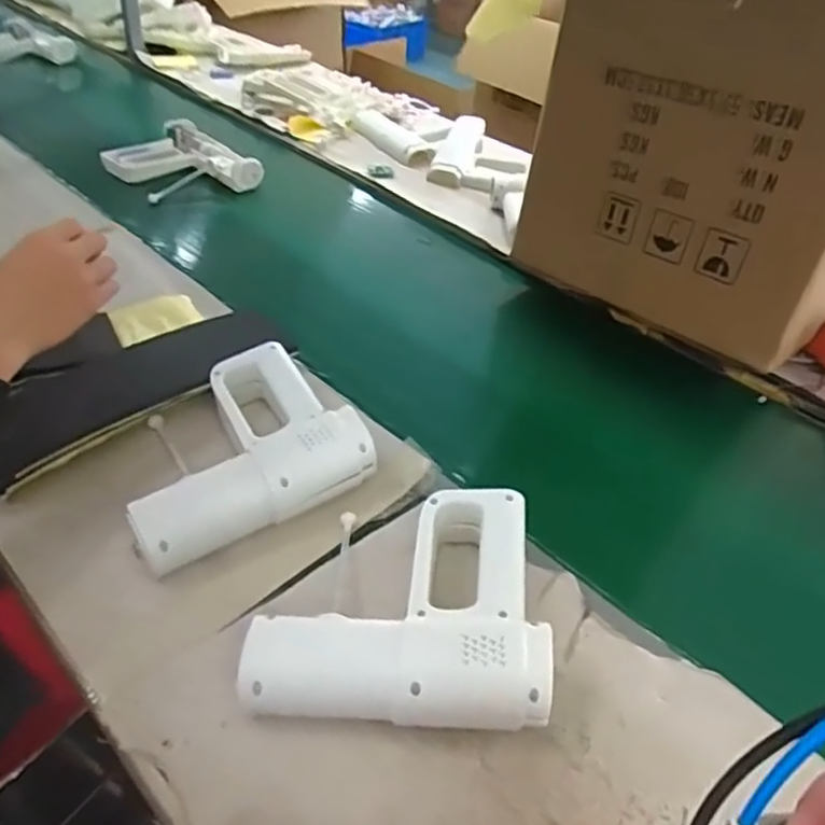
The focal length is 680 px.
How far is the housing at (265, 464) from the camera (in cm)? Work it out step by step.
Edge pixels: (127, 520), (354, 407)
Physical size ≈ 23.0 cm
Apparent size = √((354 - 127)² + (520 - 407)²) = 254 px
Depth = focal length × physical size / apparent size = 680 × 23.0 / 254 = 61.6 cm
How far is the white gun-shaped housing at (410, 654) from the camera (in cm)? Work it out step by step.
Edge pixels: (240, 652), (554, 652)
Physical size ≈ 23.6 cm
Apparent size = 554 - 240 = 314 px
Depth = focal length × physical size / apparent size = 680 × 23.6 / 314 = 51.1 cm
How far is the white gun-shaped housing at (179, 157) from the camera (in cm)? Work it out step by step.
Edge pixels: (116, 177), (257, 159)
Physical size ≈ 24.6 cm
Apparent size = √((257 - 116)² + (177 - 159)²) = 142 px
Depth = focal length × physical size / apparent size = 680 × 24.6 / 142 = 117.8 cm
